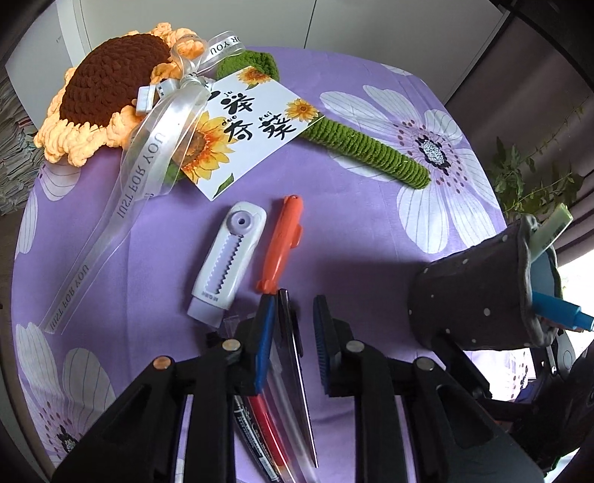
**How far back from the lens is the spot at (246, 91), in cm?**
15.2 centimeters

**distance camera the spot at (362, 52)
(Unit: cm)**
42.3 centimeters

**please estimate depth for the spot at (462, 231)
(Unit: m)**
0.185 meters

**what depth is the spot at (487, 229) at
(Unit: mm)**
196 millimeters

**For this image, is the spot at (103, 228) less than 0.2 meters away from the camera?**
Yes

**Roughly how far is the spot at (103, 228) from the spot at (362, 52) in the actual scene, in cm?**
63.7 centimeters

